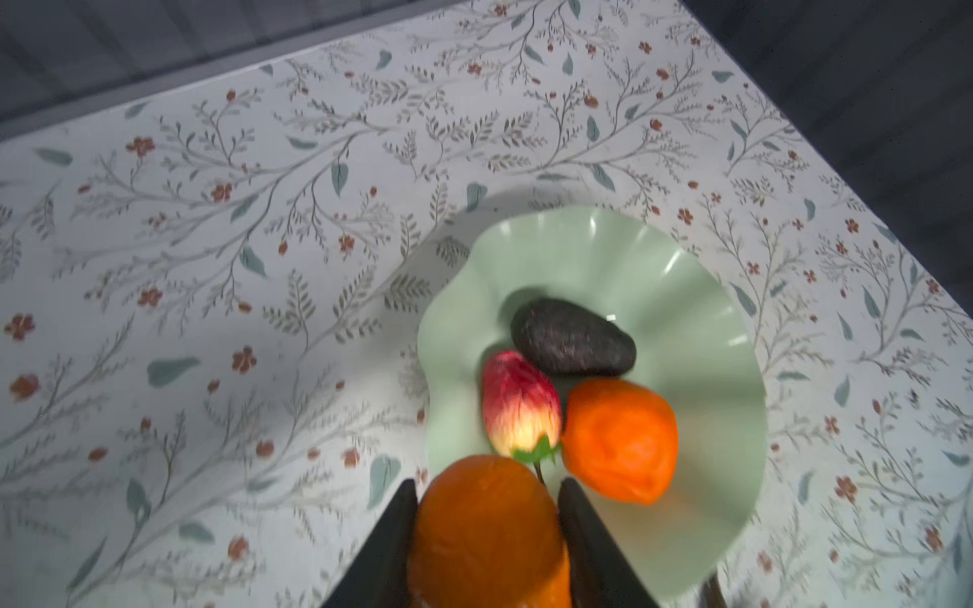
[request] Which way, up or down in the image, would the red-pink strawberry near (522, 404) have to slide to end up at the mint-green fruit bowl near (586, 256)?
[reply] up
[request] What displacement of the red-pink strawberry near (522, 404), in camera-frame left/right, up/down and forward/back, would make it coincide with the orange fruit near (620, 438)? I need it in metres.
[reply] right: 0.054 / down: 0.013 / back: 0.017
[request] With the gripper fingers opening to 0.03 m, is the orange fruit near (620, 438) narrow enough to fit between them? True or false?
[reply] False
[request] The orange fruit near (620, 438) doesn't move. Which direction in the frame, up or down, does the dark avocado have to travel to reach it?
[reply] down
